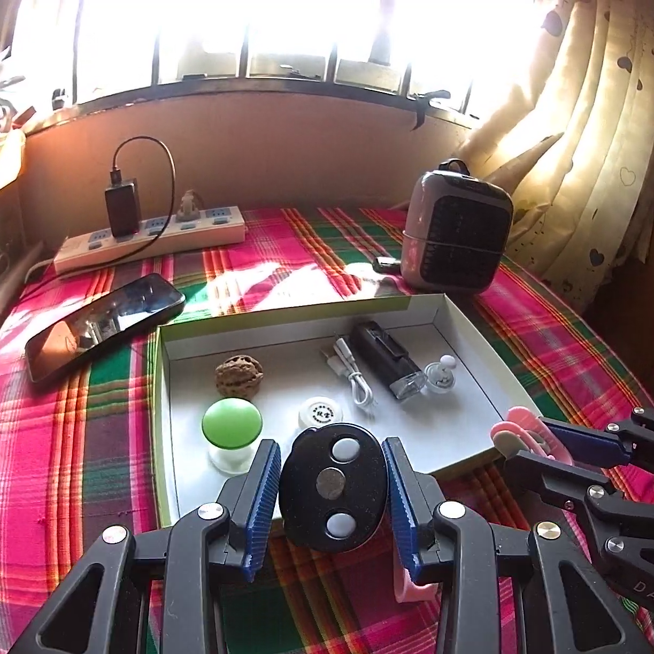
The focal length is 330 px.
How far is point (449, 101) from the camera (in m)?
0.452
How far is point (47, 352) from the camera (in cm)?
20.5
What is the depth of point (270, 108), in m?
0.388
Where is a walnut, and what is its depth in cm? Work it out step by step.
Position in the image: (238, 375)
Endpoints: (215, 373), (262, 379)
Apparent span = sqrt((262 - 215)^2 + (379 - 373)^2) = 47 px
Real span ≈ 3.0 cm
Depth = focal length * real span / apparent span = 330 * 3.0 / 47 = 21.1 cm
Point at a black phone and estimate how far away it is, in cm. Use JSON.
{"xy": [146, 302], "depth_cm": 26.2}
